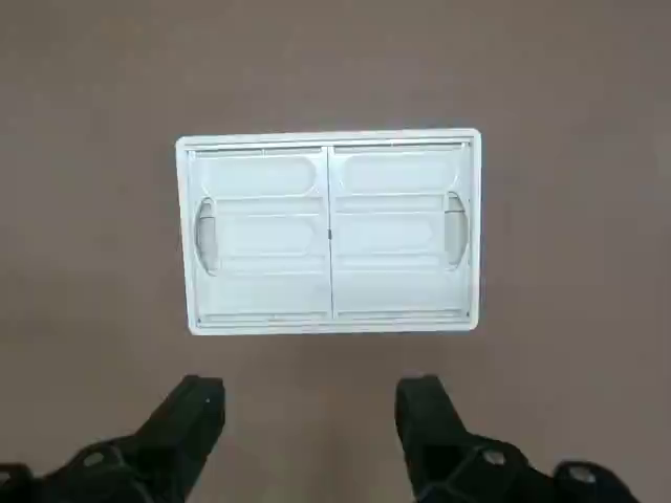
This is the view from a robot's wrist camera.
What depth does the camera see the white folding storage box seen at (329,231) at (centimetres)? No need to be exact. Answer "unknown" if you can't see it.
I'd say 58cm.
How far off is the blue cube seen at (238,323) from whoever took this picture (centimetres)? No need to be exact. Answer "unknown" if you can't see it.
unknown
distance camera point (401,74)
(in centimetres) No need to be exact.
Close to 58cm.
